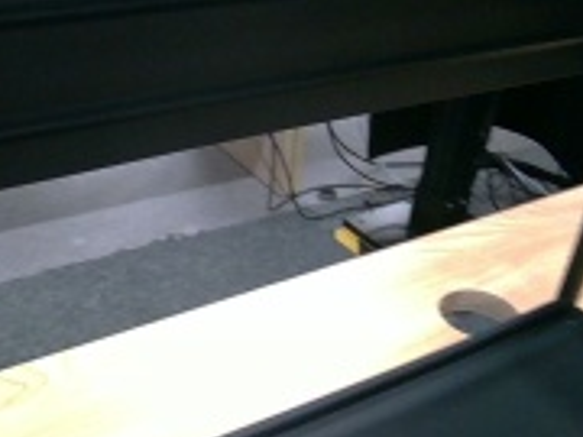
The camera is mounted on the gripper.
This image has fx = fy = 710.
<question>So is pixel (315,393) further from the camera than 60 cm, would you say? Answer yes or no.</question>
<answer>No.</answer>
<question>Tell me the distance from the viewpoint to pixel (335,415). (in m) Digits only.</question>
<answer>0.369</answer>
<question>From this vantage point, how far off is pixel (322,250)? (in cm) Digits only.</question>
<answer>183.2</answer>
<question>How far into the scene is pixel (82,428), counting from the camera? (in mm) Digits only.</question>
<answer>347</answer>
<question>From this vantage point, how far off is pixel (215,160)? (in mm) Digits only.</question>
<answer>2242</answer>
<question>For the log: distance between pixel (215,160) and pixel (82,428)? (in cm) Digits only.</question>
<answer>192.1</answer>
